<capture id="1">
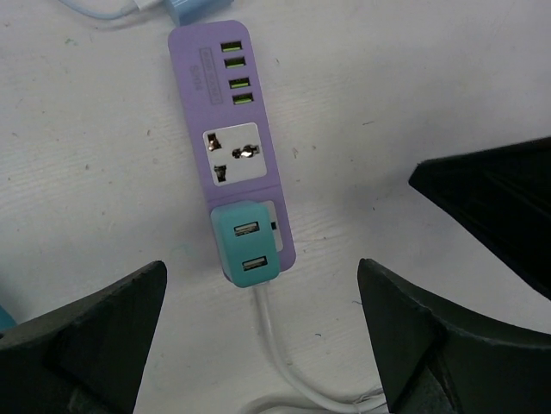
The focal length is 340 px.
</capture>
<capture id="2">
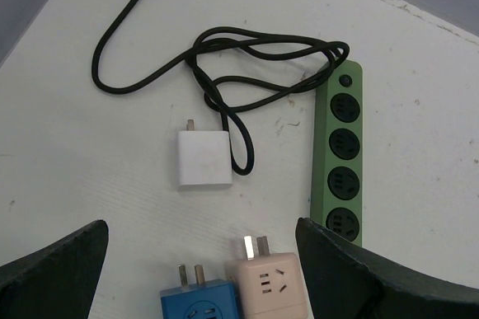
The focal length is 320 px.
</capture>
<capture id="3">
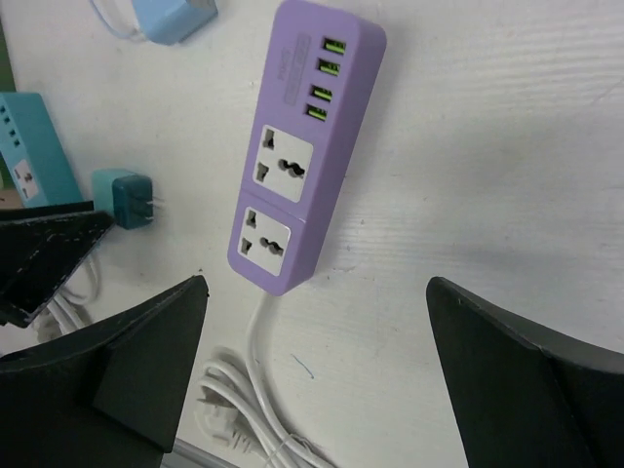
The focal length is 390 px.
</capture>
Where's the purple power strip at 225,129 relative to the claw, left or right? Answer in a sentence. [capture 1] The answer is left.
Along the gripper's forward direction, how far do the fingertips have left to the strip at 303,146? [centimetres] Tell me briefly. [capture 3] 8 centimeters or so.
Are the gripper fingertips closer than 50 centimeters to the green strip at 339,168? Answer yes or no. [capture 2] yes
